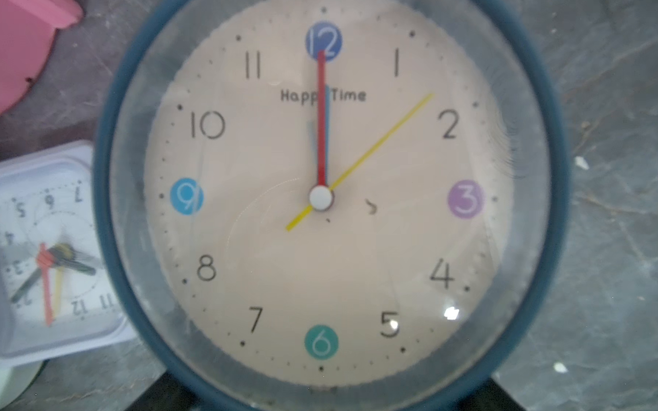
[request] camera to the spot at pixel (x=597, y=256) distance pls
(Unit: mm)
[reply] 99
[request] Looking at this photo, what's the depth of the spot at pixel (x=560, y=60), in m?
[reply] 0.096
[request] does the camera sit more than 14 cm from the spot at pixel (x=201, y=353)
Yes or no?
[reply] no
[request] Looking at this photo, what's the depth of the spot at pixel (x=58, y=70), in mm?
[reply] 101
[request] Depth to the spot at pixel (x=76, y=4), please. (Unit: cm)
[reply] 9.7
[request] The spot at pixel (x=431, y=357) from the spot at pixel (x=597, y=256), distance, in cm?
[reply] 8.5
